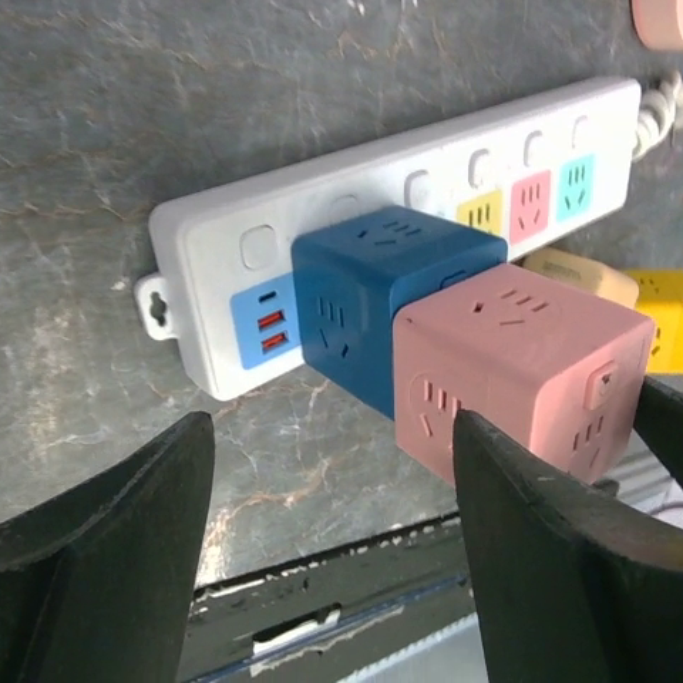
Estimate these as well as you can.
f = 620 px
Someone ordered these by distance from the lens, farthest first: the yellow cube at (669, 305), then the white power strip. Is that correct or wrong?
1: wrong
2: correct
2
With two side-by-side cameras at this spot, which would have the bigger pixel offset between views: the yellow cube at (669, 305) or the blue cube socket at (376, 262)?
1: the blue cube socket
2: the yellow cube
1
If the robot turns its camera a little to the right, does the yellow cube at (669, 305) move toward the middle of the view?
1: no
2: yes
2
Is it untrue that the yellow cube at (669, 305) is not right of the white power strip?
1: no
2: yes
2
